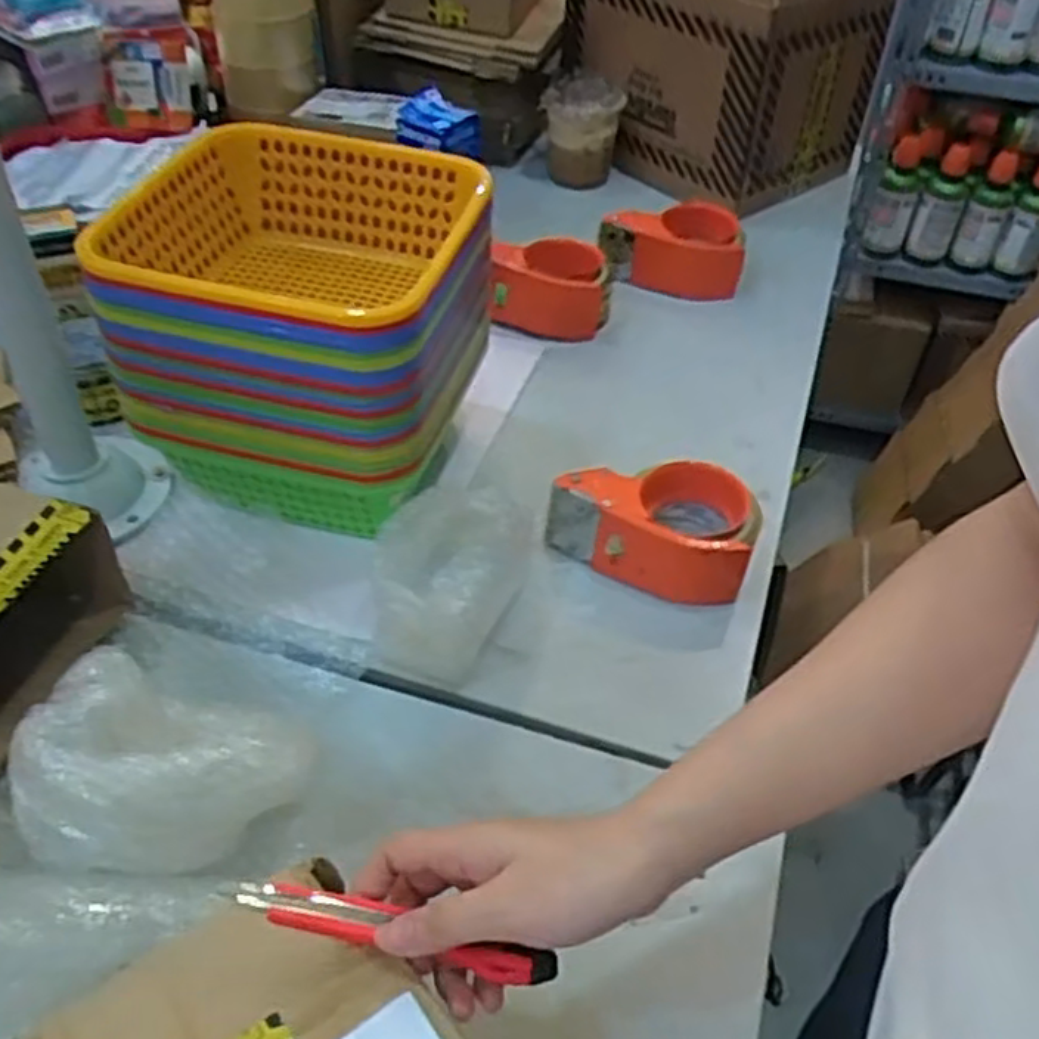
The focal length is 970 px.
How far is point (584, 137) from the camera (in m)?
1.10
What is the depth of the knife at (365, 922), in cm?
41.2
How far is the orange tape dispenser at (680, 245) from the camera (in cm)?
98.2
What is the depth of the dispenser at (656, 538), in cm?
69.8
